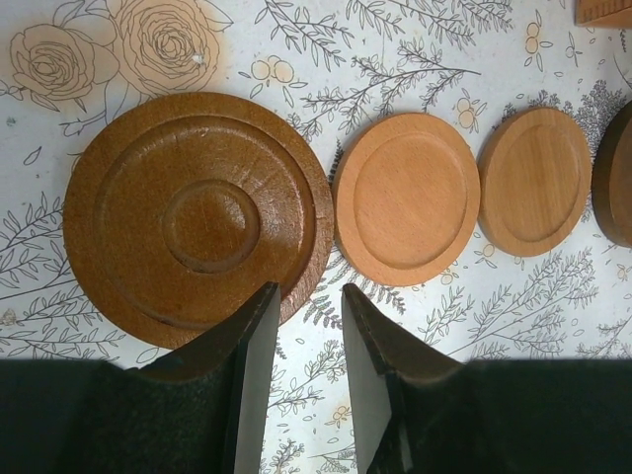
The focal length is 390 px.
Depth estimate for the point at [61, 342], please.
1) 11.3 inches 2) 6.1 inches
2)
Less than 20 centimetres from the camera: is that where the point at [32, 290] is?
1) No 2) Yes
2)
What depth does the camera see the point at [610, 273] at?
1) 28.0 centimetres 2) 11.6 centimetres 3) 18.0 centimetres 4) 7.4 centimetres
1)
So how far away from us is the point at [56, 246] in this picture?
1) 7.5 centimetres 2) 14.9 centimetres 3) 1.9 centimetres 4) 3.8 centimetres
2)
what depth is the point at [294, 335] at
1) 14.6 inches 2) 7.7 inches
2)
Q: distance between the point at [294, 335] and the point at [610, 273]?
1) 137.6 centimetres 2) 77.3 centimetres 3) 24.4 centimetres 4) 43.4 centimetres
3)
